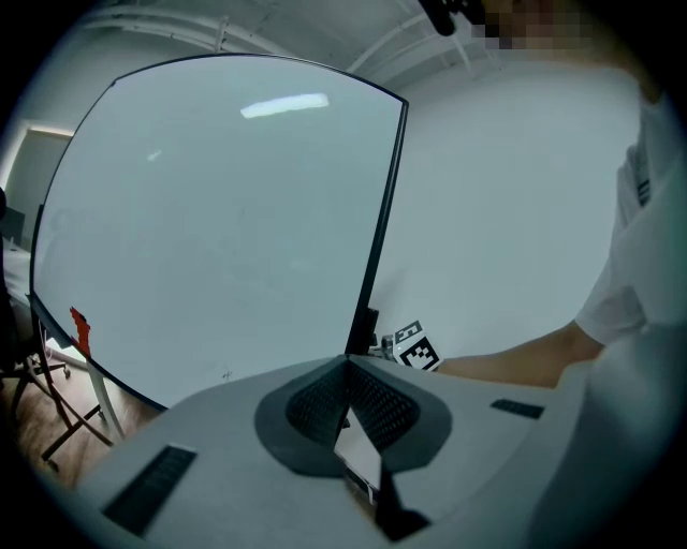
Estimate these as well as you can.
1. camera to the spot at [253, 194] distance pls
Tell me briefly.
I'd say 290 millimeters.
2. In this picture, how far from the camera is the whiteboard at [215, 237]? Tell me briefly.
The camera is 270 millimeters from the whiteboard at [215, 237].
3. Of the spot at [469, 350] and the spot at [261, 224], which sits deeper in the scene? Tell me briefly.
The spot at [469, 350] is further.
4. What is the distance between the camera and the spot at [250, 224]? Tell me briefly.
291 millimeters, roughly.
5. Along the viewing direction, how far away is the spot at [248, 236]? Tell me briefly.
Somewhere near 290 millimeters.
